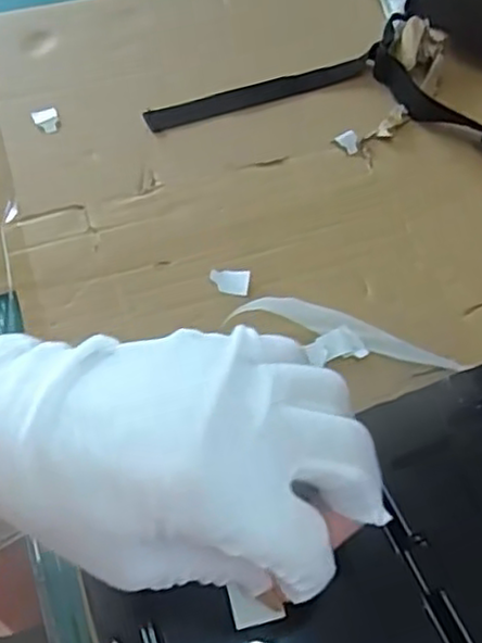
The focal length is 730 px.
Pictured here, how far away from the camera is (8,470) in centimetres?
22.6

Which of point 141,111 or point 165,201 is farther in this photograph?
point 141,111

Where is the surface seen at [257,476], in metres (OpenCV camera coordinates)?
(0.005, 0.046, 0.221)

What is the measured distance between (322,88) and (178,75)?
0.386 feet

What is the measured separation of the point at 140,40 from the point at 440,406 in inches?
17.58

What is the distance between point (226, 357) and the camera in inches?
9.60

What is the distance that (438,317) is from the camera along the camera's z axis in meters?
0.465

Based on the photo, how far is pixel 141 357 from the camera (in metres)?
0.252

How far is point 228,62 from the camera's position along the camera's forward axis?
0.586 metres

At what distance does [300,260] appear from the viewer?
0.487m

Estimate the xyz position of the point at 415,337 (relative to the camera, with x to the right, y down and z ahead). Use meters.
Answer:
(0.109, 0.009, 0.459)

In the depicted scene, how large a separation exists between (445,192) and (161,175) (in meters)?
0.205

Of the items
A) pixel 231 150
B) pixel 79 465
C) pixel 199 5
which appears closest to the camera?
pixel 79 465

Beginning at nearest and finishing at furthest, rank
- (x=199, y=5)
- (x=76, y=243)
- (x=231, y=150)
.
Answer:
(x=76, y=243)
(x=231, y=150)
(x=199, y=5)

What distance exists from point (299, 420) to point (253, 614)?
77 millimetres

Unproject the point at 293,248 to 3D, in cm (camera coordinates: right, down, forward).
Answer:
(3.6, -5.0, 49.3)

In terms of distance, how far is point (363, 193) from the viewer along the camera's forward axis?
51.5 cm

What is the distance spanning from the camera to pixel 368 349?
0.449 m

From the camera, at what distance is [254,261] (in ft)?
1.591

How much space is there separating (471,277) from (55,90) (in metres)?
0.352

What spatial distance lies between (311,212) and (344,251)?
1.56 inches
